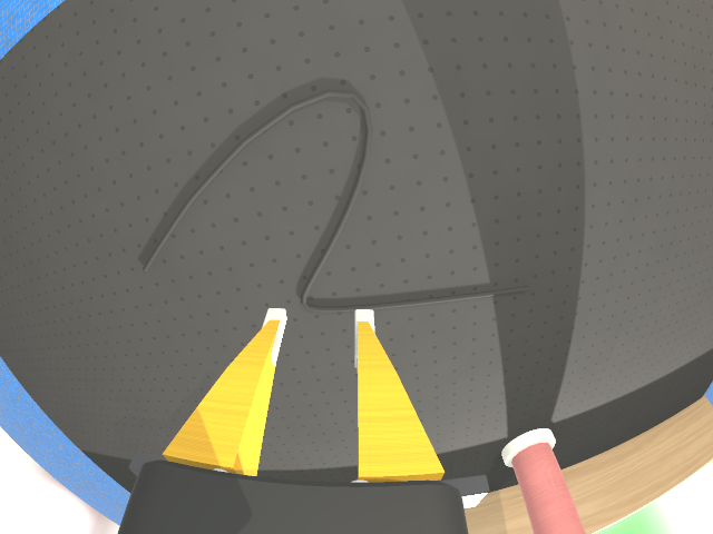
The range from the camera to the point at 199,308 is 29.2 cm.
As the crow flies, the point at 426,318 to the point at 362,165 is 15.3 cm.
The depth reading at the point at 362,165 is 23.0 cm.
